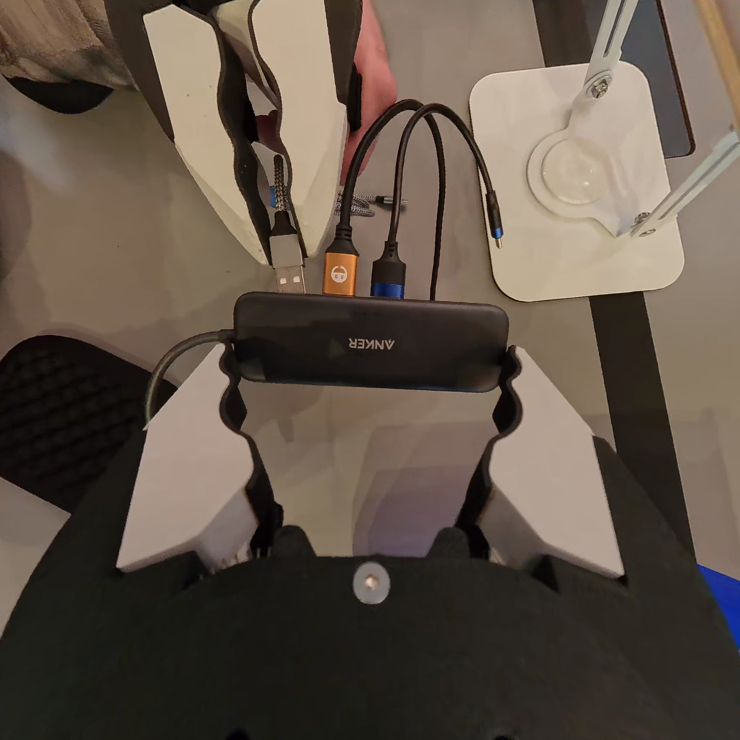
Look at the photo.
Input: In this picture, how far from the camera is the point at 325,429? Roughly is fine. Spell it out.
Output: twenty-seven centimetres
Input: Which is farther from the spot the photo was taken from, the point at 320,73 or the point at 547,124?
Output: the point at 547,124
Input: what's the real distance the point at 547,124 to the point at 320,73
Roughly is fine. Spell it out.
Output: twenty-nine centimetres
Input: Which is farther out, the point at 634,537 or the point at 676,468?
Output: the point at 676,468
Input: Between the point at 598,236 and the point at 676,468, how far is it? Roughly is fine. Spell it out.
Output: twenty-one centimetres
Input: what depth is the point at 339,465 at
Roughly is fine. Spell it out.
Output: twenty-seven centimetres
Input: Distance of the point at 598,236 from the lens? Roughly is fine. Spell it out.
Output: twenty-eight centimetres
